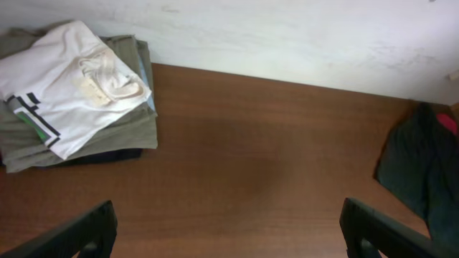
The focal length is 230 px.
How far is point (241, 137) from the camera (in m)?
0.596
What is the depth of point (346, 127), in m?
0.716
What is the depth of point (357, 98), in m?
0.786
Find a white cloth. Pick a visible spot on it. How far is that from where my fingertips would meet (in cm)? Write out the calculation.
Where the fingertips would meet: at (227, 212), depth ≈ 9.5 cm
White cloth: at (70, 88), depth ≈ 44.2 cm
Ahead = object depth − fingertip depth = 44.2 − 9.5 = 34.7 cm
Right of the fingertips ≈ -30.4 cm
Down from the fingertips ≈ -11.3 cm
Straight-line distance = √(ahead² + right² + down²) = √(34.7² + (-30.4)² + (-11.3)²) = 47.5 cm
